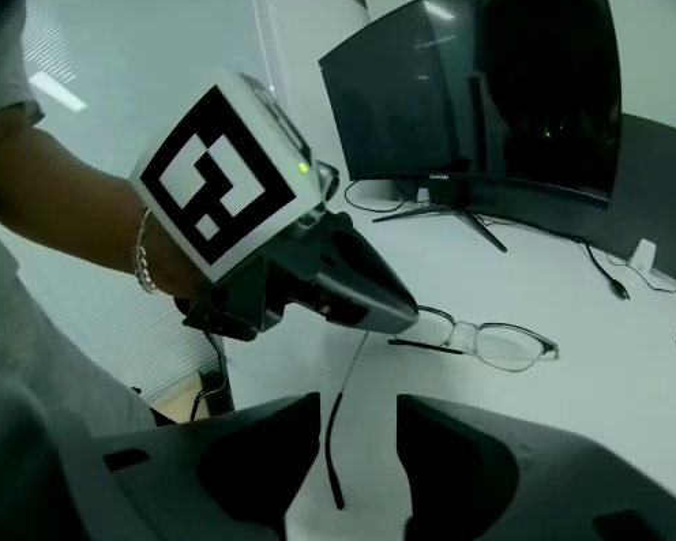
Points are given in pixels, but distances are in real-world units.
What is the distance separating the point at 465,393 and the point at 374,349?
0.101m

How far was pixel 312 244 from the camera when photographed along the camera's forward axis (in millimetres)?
129

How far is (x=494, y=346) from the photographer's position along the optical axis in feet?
0.542

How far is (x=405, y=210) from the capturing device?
0.583 meters

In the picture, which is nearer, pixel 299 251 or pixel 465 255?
pixel 299 251

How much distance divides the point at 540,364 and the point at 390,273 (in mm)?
172

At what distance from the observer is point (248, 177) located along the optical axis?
0.293 feet

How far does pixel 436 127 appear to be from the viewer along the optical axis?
34.0 cm

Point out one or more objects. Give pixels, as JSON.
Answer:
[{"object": "glasses", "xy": [502, 344]}]

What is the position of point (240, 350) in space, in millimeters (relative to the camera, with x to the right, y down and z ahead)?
(-135, 107, 258)

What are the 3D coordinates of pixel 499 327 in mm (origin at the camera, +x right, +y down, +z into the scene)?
(176, 59, 182)

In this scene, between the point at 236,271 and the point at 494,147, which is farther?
the point at 494,147

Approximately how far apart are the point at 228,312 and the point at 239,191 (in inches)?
2.90

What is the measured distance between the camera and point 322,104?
0.694 m

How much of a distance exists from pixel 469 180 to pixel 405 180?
0.196 metres

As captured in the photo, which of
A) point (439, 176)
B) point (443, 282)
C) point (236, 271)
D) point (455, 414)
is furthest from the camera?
point (439, 176)

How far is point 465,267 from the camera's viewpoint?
0.945 feet

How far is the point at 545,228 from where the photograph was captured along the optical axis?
0.320 metres
